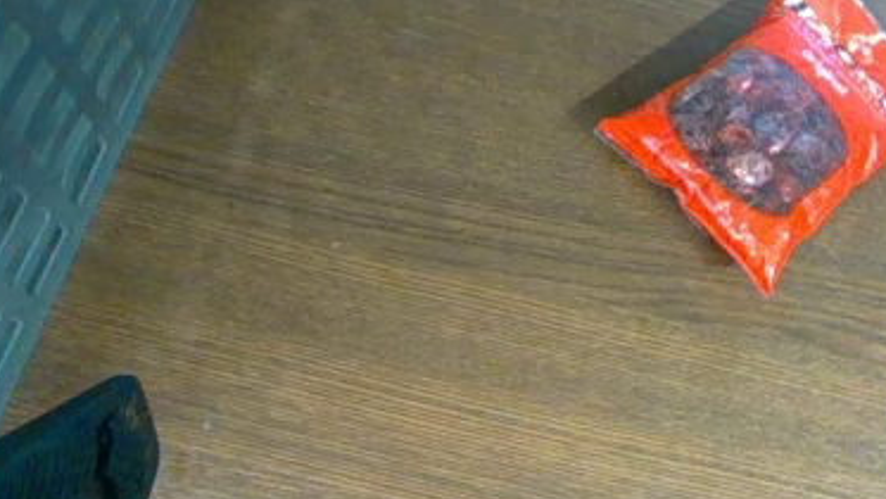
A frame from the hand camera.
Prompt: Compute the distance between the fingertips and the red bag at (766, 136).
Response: ~12.2 inches

